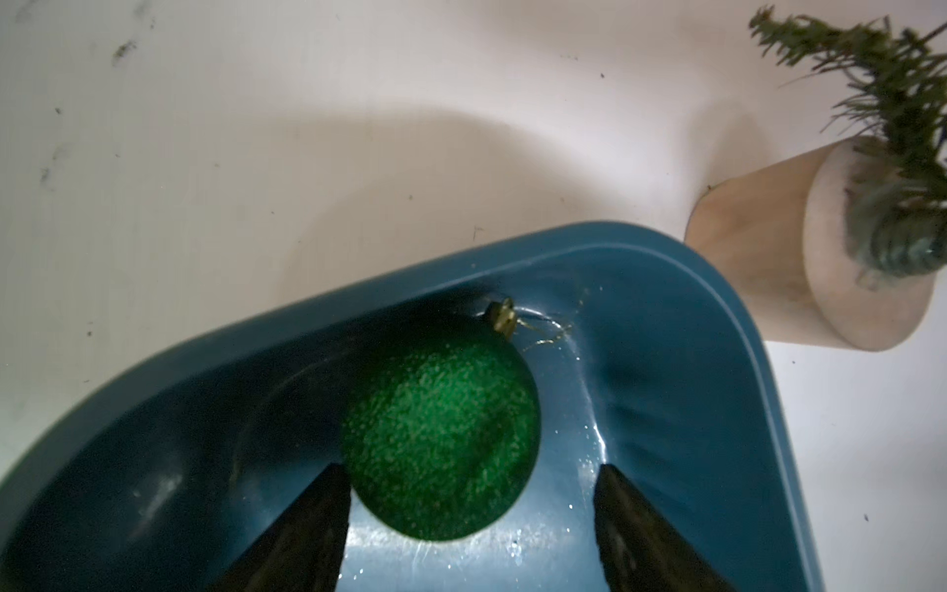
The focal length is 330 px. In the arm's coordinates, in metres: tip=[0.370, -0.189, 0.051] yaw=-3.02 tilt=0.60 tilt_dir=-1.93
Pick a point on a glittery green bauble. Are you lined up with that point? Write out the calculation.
Glittery green bauble: pixel (440, 440)
Spot straight below the gripper: (472, 482)
Offset right in the image ≈ -0.012 m
Offset up in the image ≈ 0.017 m
Image right, in the arm's axes = (cos(yaw), sin(yaw)) = (cos(-3.02), sin(-3.02)) = (-0.993, -0.121)
Image up, in the arm's axes = (-sin(yaw), cos(yaw)) = (0.121, -0.993)
Move = offset right × image right + offset up × image up = -0.012 × (-0.993, -0.121) + 0.017 × (0.121, -0.993) = (0.014, -0.015) m
New position = tip + move = (0.370, -0.189) + (0.014, -0.015) = (0.384, -0.204) m
Length of the move = √(0.014² + (-0.015)²) = 0.021 m
Lined up (within 0.02 m)? 0.021 ≥ 0.02, so no
